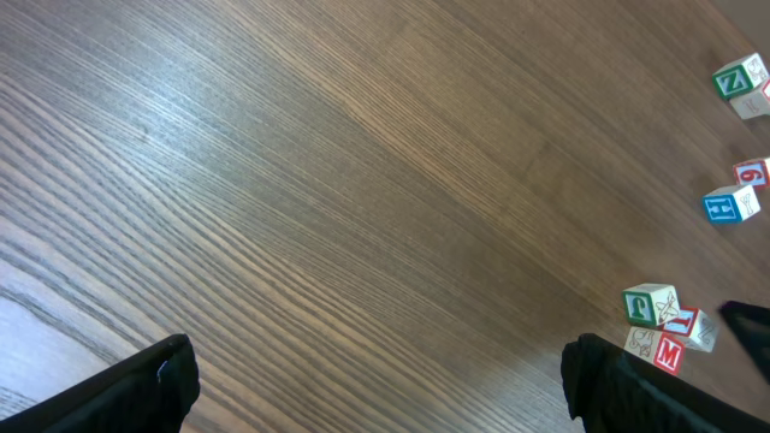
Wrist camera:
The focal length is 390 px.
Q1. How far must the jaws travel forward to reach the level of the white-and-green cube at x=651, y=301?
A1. Around 20.8 cm to go.

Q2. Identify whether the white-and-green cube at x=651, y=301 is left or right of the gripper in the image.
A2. Right, no doubt.

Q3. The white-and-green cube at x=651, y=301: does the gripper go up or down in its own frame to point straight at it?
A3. It's down in the gripper's frame.

